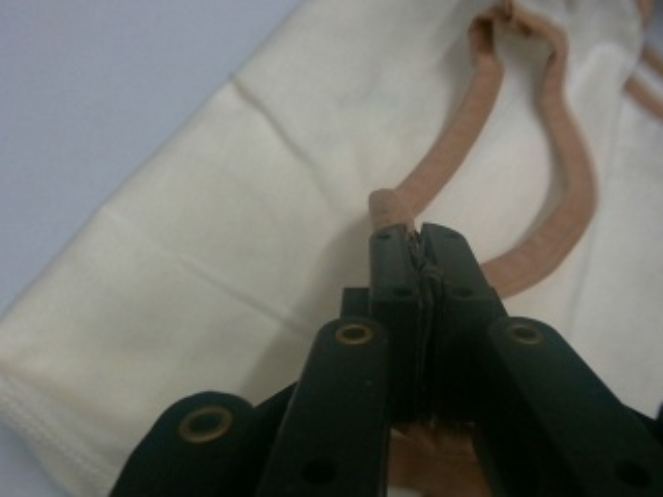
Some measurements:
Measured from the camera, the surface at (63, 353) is 12.9 centimeters away.
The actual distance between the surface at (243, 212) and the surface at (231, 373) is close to 5.3 centimeters.
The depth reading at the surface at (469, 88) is 18.0 centimeters.
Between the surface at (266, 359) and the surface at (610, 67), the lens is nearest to the surface at (266, 359).
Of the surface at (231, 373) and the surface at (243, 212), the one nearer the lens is the surface at (231, 373).
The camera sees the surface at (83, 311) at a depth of 13.4 centimeters.
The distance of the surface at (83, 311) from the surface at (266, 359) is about 5.4 centimeters.
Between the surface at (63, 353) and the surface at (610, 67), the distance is 23.0 centimeters.
